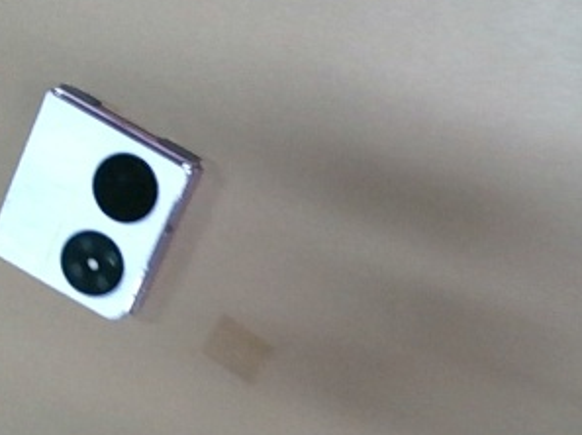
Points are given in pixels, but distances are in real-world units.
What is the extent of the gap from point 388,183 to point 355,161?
0.058 feet

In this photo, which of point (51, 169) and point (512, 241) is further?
point (51, 169)

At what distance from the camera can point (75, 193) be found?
14.26 inches

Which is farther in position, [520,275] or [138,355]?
[138,355]

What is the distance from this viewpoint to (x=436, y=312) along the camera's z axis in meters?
0.34

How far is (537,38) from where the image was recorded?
30.8 cm

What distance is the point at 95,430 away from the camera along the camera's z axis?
0.40m

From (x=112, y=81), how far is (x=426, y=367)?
0.20 metres

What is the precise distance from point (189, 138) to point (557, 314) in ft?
0.61

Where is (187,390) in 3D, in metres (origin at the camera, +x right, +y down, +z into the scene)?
(-0.050, 0.086, 0.379)

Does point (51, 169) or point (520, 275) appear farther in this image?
point (51, 169)

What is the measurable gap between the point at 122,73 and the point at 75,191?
0.06m

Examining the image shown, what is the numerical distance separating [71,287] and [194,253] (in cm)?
6.1

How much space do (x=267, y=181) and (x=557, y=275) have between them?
0.448 feet

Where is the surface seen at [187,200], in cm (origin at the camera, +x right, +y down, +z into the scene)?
(-4.7, -0.7, 35.9)

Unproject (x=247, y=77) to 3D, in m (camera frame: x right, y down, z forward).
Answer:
(-0.018, -0.062, 0.344)

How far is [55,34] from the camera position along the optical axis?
1.194 ft

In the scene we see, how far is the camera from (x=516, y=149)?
31.8 cm

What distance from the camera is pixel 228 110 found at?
34.9 centimetres

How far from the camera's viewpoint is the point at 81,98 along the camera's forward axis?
0.36 m

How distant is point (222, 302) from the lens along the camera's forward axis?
1.201ft
